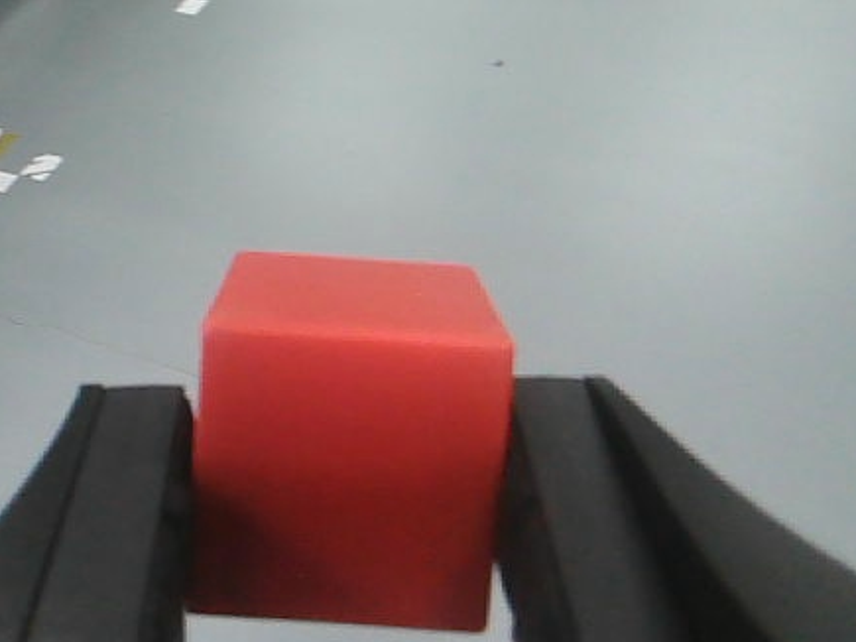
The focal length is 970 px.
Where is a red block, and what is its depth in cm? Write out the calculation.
Pixel: (357, 455)
Opposite edges: (193, 430), (507, 451)
Span in the image = √((507 − 193)² + (451 − 430)²) = 315 px
Physical span ≈ 3.6 cm
Distance = focal length × physical span ÷ span in the image = 970 × 3.6 ÷ 315 = 11.1 cm
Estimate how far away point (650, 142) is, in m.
1.609
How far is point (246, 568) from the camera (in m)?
0.116
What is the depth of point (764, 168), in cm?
153.9
